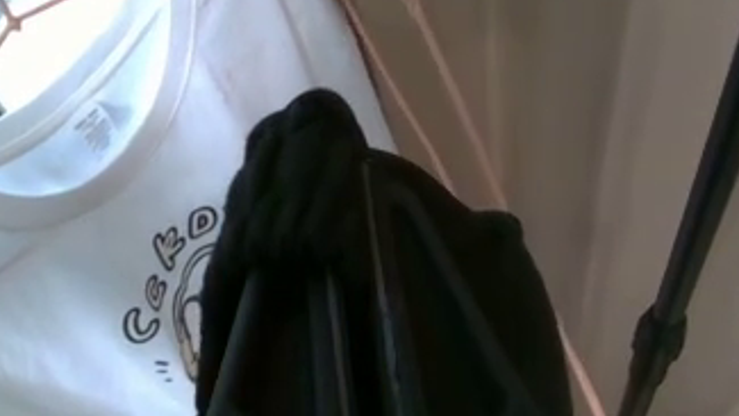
The point at (480,187) is at a depth of 84.7 cm.
The point at (567,107) and the point at (640,3) differ in depth, and the closer of them is the point at (640,3).
Straight-line distance, the point at (567,107) to the point at (640,3): 14.0 cm.
In this photo, of the point at (474,30) and the point at (1,387), the one closer to the camera is the point at (1,387).
The point at (665,285) is at a depth of 50.1 cm.
The estimated depth of the point at (430,107) from the camera is 71.7 cm.
